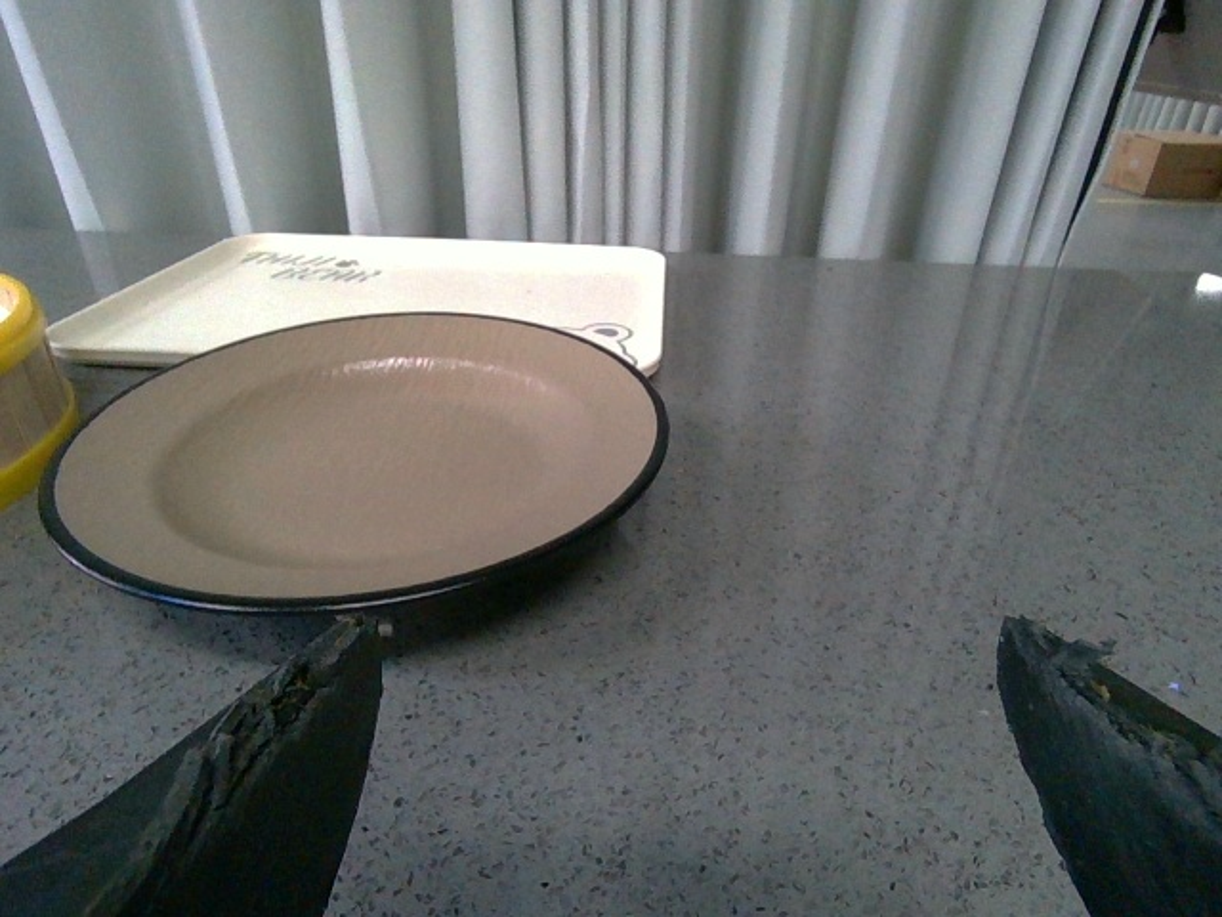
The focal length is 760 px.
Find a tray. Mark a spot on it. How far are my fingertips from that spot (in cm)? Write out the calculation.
Where the fingertips would meet: pixel (671, 638), depth ≈ 10.0 cm
Tray: pixel (264, 281), depth ≈ 60.9 cm
Ahead = object depth - fingertip depth = 60.9 - 10.0 = 50.9 cm
Right of the fingertips ≈ -28.8 cm
Down from the fingertips ≈ -17.3 cm
Straight-line distance = sqrt(ahead^2 + right^2 + down^2) = sqrt(50.9^2 + (-28.8)^2 + (-17.3)^2) = 61.0 cm
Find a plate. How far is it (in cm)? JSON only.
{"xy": [371, 459], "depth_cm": 32.6}
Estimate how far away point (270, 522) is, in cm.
28.7
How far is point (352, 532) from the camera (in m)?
0.286
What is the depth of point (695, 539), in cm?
31.4
